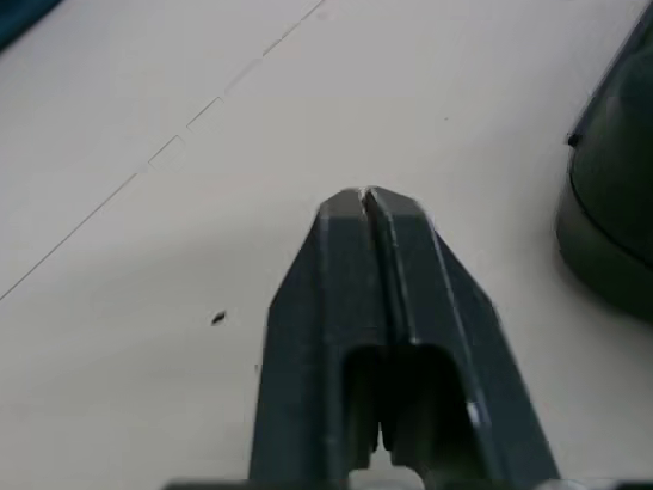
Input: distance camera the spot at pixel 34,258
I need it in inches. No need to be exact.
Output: About 9 inches.
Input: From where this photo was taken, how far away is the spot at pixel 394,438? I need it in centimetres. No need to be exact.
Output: About 7 centimetres.
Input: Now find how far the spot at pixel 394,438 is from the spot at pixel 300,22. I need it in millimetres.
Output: About 260 millimetres.
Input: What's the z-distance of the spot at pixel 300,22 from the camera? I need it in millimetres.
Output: About 272 millimetres.
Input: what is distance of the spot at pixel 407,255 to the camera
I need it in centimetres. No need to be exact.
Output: About 7 centimetres.
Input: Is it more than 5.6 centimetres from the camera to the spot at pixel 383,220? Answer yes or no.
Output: Yes.
